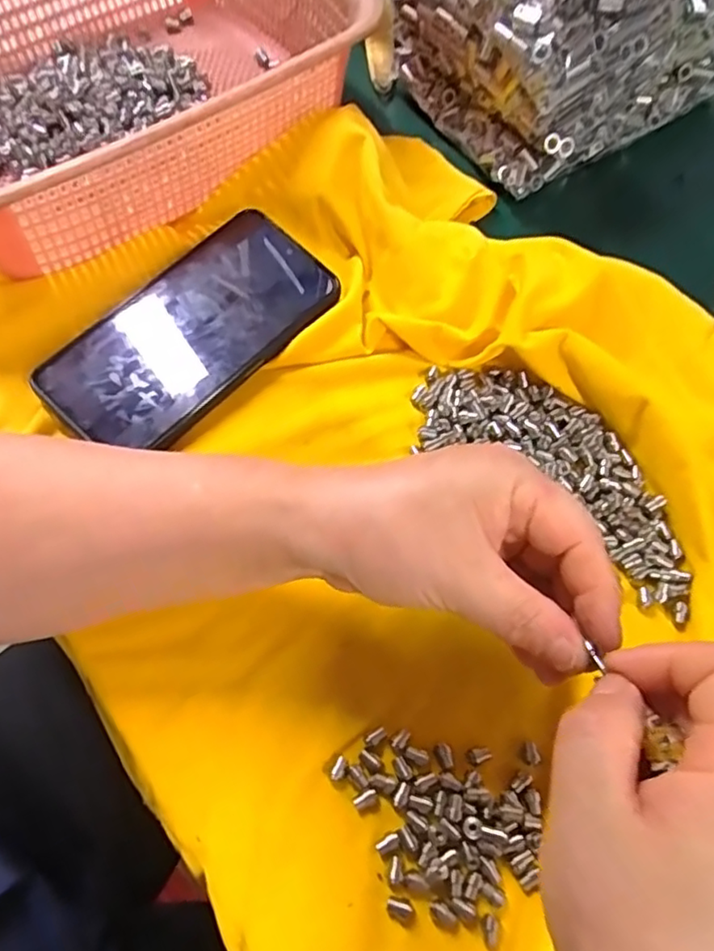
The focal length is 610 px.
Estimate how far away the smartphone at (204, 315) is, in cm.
32.5
